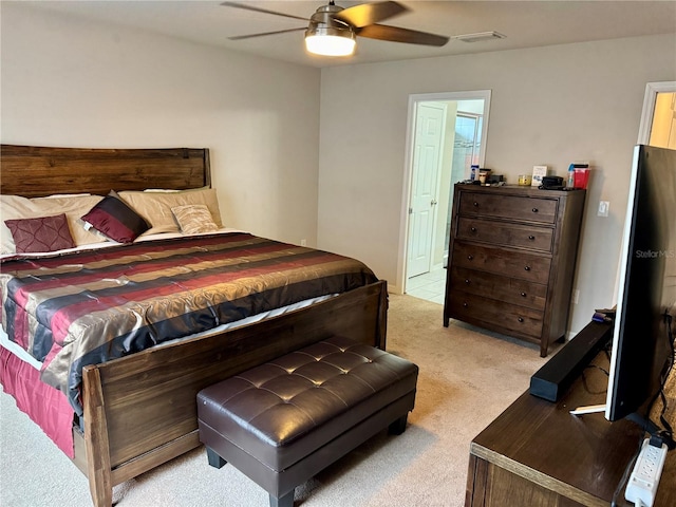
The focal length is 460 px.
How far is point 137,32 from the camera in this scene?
3660 mm

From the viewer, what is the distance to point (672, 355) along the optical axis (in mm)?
1286

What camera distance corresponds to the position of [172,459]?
7.47 ft

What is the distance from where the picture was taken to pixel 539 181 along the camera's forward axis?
3799mm

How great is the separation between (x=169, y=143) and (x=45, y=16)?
1.22 meters

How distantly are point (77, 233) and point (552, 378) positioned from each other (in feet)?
10.0

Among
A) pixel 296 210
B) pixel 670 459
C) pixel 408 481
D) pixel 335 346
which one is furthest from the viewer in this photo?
pixel 296 210

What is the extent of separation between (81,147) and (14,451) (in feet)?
7.22

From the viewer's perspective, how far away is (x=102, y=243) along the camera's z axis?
10.6ft

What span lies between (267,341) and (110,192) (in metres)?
2.05

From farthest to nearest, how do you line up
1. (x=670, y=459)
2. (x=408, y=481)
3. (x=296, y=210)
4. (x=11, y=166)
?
(x=296, y=210) → (x=11, y=166) → (x=408, y=481) → (x=670, y=459)

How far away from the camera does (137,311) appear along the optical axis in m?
2.02

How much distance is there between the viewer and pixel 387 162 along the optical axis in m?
4.90

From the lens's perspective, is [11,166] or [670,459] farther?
[11,166]

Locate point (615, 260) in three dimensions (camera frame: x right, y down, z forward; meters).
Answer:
(2.19, 0.05, 3.64)

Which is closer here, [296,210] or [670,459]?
[670,459]

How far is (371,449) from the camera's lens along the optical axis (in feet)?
7.86

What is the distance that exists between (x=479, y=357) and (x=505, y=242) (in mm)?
927

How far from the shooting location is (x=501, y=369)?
3.37m

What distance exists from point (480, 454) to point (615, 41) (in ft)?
11.6

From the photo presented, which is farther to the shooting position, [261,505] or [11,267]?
[11,267]

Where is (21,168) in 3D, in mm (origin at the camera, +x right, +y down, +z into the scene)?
(-2195, -590, 3201)

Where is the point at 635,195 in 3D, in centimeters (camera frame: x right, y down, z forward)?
(58, -11, 90)
